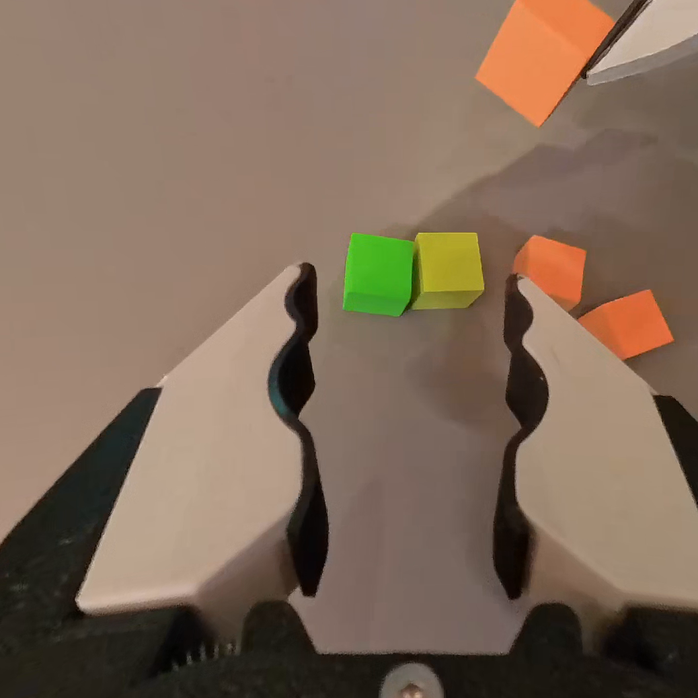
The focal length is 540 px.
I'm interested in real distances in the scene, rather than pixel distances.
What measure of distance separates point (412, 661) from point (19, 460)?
19.8 centimetres

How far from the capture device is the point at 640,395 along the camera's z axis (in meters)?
0.086

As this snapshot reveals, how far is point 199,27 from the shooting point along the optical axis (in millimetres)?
260

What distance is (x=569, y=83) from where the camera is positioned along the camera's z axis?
141mm

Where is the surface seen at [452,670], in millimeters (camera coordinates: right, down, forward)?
(11, 31, 53)

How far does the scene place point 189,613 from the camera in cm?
6.6

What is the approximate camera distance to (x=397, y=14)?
272mm

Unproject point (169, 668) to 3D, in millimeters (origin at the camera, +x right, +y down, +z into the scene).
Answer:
(-18, 33, 61)

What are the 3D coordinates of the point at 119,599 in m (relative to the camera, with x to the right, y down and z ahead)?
(-0.025, 0.028, 0.067)

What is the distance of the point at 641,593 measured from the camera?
0.060 meters

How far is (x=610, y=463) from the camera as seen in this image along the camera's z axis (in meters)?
0.075

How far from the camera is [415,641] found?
20.6cm

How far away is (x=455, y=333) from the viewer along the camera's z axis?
23.6 cm
